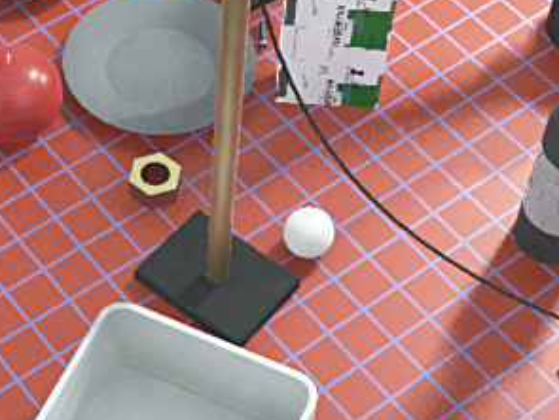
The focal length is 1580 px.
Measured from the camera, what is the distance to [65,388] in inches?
42.66

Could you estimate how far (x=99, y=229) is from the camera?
1260 mm

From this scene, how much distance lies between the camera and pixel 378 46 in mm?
1290

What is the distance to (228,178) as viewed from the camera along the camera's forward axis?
1.113 metres

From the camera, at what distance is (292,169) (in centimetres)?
131.0
